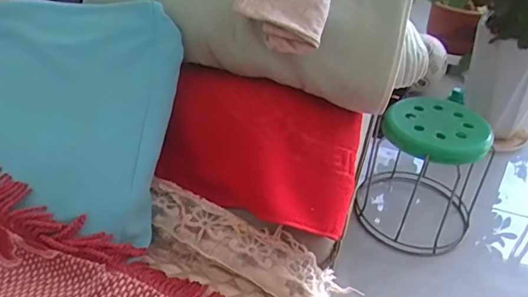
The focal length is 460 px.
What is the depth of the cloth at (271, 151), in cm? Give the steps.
Edge pixels: (169, 122), (355, 174)
True size ≈ 19.6 cm
Size in the image = √((355 − 169)² + (174 − 122)²) = 193 px
Depth = focal length × true size / size in the image = 460 × 19.6 / 193 = 46.7 cm
